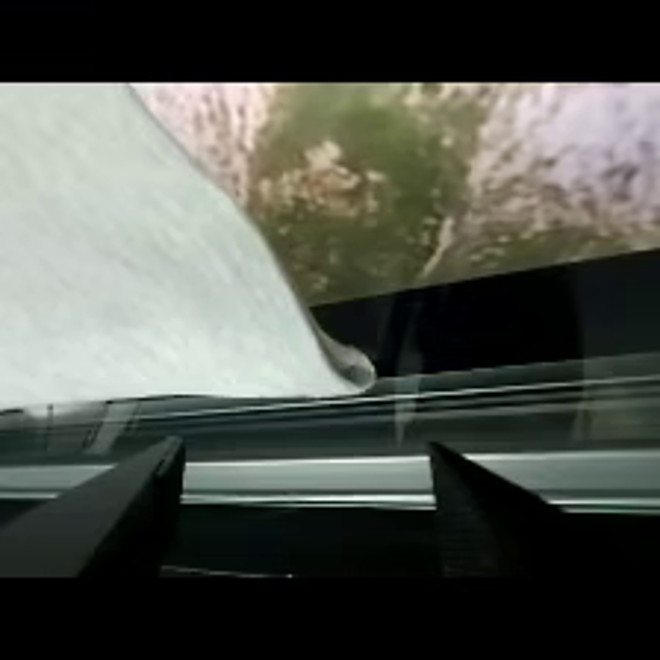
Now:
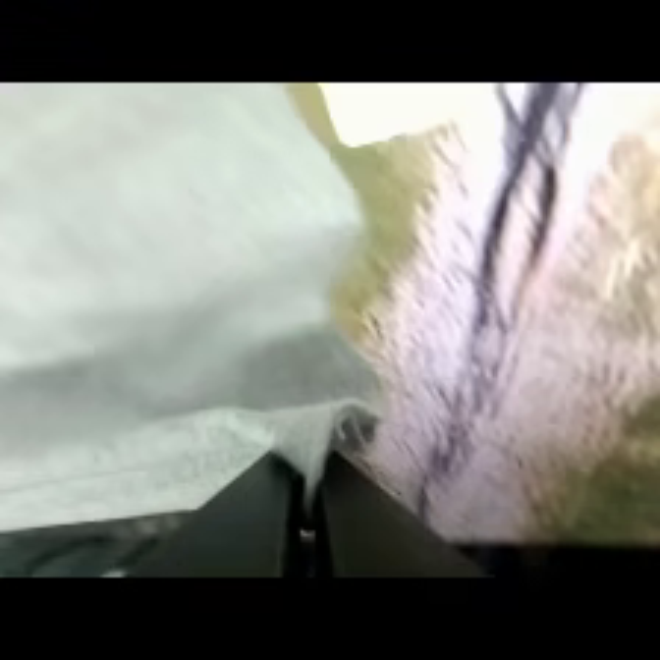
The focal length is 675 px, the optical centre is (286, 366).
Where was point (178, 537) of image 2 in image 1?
on the gripper
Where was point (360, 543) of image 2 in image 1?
on the gripper
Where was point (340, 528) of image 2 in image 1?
on the gripper
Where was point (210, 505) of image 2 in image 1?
on the gripper
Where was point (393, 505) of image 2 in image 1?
on the gripper
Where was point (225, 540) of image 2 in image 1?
on the gripper
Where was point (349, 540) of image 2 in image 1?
on the gripper
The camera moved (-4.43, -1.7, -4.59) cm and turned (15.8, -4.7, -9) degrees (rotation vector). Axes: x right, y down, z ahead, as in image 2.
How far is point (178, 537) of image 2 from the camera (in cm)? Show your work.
Match in image 1: it moves with the camera, so can't triangulate
Depth by eye ≈ 10.9 cm
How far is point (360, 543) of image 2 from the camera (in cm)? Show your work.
Match in image 1: it moves with the camera, so can't triangulate
Depth by eye ≈ 10.8 cm
